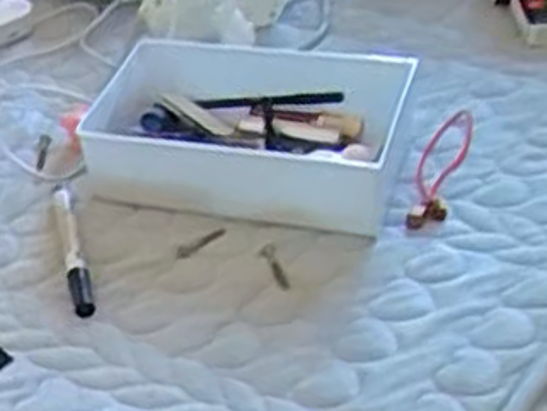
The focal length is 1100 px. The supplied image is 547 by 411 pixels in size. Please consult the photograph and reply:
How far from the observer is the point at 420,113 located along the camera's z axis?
2.878 ft

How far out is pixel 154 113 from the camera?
840 millimetres

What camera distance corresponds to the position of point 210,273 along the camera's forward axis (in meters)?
0.738

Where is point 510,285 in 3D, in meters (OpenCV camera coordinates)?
(0.148, 0.051, 0.721)

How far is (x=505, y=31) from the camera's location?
102.3cm

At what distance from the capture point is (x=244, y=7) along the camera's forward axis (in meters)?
0.967

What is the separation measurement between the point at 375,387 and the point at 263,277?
121 millimetres

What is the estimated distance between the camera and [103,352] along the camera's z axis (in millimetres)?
685

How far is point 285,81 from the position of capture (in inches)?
33.97

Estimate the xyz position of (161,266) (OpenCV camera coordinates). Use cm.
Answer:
(-7.6, 4.1, 74.2)

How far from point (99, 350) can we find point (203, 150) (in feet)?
0.525

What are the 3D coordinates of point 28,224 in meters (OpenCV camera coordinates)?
(-0.178, 0.014, 0.785)

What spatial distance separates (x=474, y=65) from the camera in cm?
94.3

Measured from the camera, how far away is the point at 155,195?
0.794 m

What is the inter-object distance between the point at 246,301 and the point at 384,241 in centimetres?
10.9

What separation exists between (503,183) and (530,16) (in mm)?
254

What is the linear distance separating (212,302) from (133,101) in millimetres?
216
